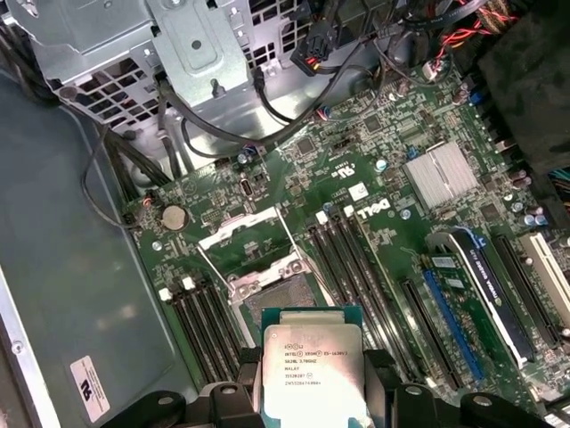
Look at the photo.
distance from camera to point [566, 86] (centimetres)? Tell me briefly.
Answer: 20.7 centimetres, roughly.
camera-to-point [405, 346] minus camera-to-point [296, 334] (centimetres)? Tell me briefly.
Answer: Around 13.0 centimetres, I think.
Q: distance between point [405, 346] and the cpu cover near [228, 234] (centimetres)? Tell me briefly.
Answer: Around 16.6 centimetres.
